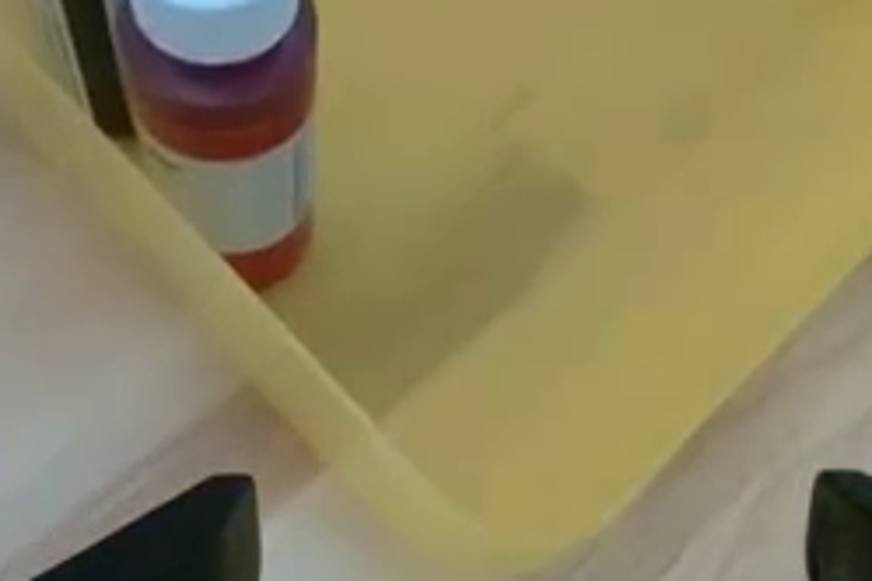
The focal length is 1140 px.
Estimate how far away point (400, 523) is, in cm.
23.5
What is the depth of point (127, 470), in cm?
23.9
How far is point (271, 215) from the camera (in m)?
0.222
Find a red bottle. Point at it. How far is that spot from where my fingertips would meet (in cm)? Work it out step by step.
Where the fingertips would meet: pixel (544, 532), depth ≈ 11.0 cm
Red bottle: pixel (215, 19), depth ≈ 17.0 cm
Forward = object depth - fingertip depth = 17.0 - 11.0 = 6.0 cm
Right of the fingertips ≈ -4.4 cm
Down from the fingertips ≈ -6.6 cm
Distance = sqrt(forward^2 + right^2 + down^2) = sqrt(6.0^2 + (-4.4)^2 + (-6.6)^2) = 9.9 cm
